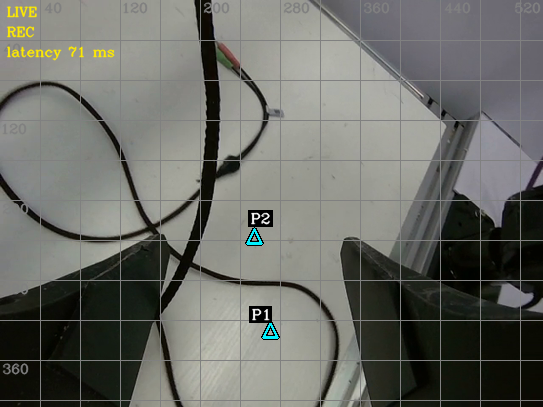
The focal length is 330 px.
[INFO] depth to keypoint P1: 299 millimetres
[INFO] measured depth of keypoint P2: 326 millimetres
